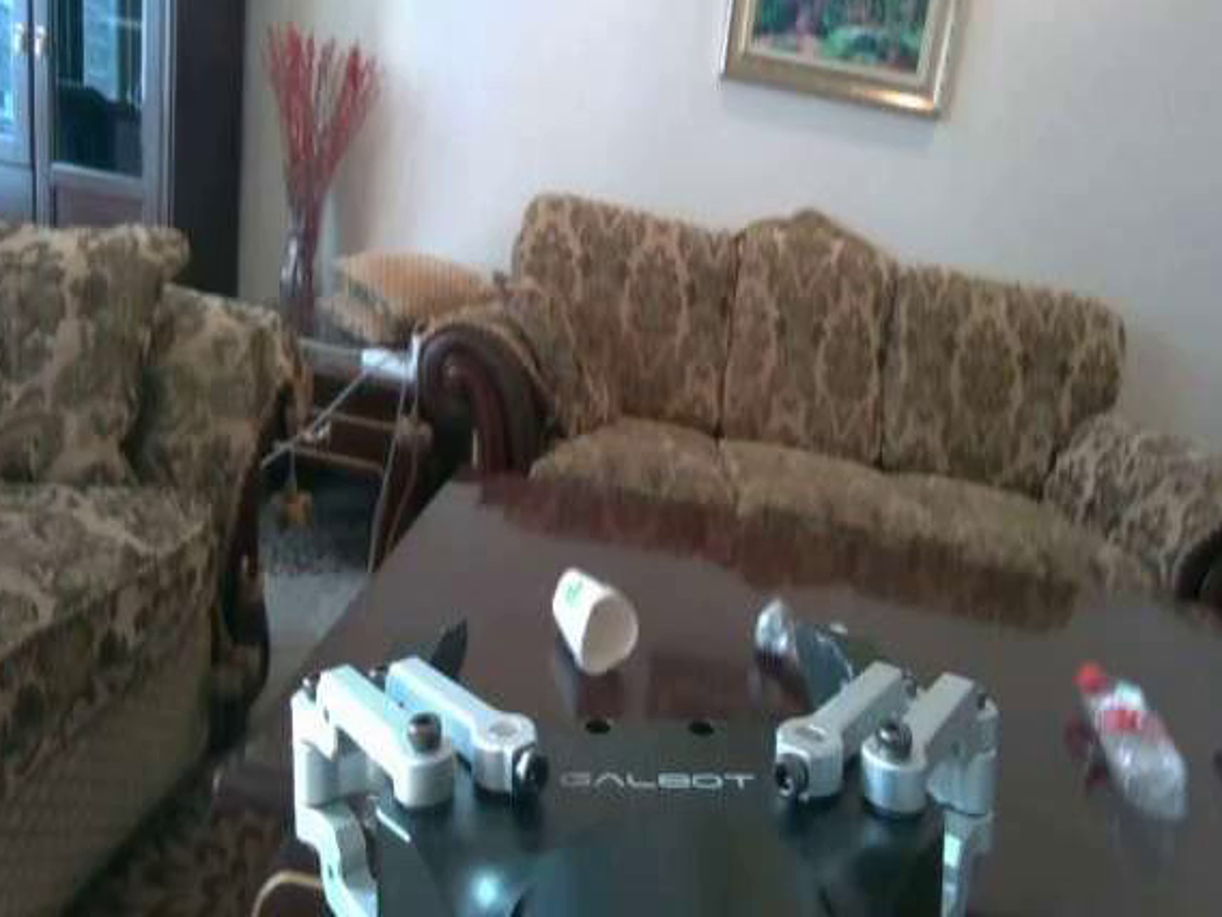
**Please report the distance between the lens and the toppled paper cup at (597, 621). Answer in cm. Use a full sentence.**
The toppled paper cup at (597, 621) is at a depth of 81.5 centimetres.

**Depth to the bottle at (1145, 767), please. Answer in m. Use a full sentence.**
The bottle at (1145, 767) lies at roughly 0.757 metres from the camera.

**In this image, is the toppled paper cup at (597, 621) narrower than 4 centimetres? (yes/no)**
no

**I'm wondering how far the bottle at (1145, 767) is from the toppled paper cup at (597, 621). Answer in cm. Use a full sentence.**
As the crow flies, the toppled paper cup at (597, 621) to the bottle at (1145, 767) is 61.0 centimetres.

